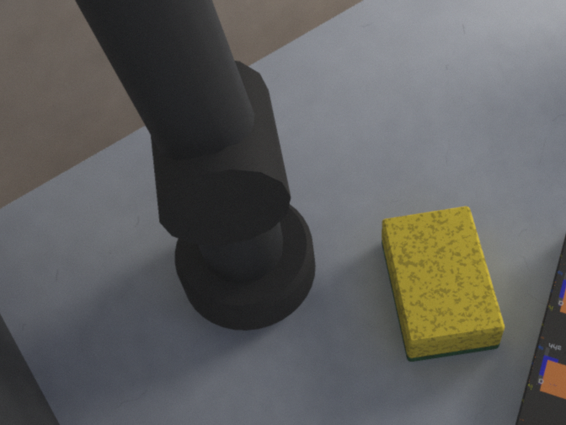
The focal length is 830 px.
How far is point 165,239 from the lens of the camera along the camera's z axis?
2.043ft

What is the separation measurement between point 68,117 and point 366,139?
35.9 cm

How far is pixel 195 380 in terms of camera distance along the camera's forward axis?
1.839ft

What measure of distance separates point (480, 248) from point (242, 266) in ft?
0.527

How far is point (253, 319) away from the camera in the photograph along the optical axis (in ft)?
1.831

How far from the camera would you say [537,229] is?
59.6 centimetres

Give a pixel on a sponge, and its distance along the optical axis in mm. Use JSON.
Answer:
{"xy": [440, 284], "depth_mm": 546}

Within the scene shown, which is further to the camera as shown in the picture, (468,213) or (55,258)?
(55,258)

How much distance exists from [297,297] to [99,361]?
144mm

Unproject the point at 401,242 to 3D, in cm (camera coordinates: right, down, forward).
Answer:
(8.0, 2.0, 56.5)

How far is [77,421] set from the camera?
55.3 cm

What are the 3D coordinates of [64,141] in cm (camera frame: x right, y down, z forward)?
(-23.3, -7.6, 88.3)

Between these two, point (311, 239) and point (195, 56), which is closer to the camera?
point (195, 56)

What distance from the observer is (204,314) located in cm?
57.4

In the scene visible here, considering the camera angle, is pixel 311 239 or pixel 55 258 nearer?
pixel 311 239

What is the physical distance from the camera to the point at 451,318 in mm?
532

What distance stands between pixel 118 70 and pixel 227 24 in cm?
53.4

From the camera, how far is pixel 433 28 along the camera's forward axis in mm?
710
